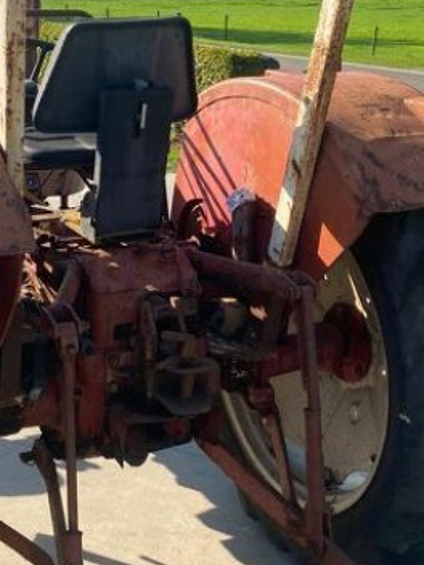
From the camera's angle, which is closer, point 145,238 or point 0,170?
point 0,170

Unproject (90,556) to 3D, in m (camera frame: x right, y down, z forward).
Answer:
(-0.40, 0.91, 3.24)

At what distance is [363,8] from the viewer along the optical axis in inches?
1770

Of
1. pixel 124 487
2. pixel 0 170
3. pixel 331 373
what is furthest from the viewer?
pixel 124 487

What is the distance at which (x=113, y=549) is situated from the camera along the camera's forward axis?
130 inches

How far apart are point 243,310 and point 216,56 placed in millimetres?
12487

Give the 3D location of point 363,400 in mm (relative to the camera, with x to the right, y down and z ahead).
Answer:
(475, 370, 3113)

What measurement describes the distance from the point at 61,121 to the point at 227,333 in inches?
29.5

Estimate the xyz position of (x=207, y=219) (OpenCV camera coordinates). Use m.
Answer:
(-0.01, -0.21, 3.21)

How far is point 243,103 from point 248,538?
59.3 inches

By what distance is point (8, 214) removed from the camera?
82.1 inches

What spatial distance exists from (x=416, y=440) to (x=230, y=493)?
4.04ft

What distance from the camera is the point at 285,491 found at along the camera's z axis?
2.96 m

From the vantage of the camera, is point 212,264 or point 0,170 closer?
point 0,170

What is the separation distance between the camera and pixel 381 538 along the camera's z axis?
2811mm

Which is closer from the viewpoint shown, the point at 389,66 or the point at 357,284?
the point at 357,284

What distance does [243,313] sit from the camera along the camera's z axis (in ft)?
9.18

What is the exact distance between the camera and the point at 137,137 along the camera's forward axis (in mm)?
2608

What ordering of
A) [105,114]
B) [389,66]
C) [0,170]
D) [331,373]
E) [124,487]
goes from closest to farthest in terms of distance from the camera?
1. [0,170]
2. [105,114]
3. [331,373]
4. [124,487]
5. [389,66]

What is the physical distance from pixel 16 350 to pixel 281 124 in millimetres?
1005

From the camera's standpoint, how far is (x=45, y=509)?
351 cm

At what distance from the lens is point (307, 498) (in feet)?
8.67

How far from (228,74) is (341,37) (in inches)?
487
